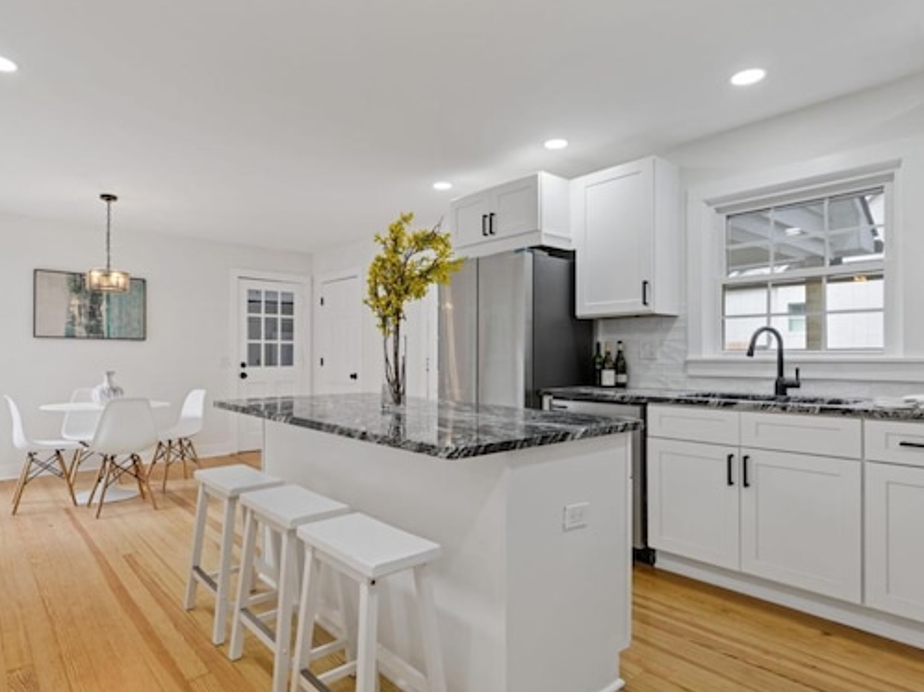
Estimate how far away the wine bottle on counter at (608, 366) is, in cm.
379.4
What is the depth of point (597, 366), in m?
3.89
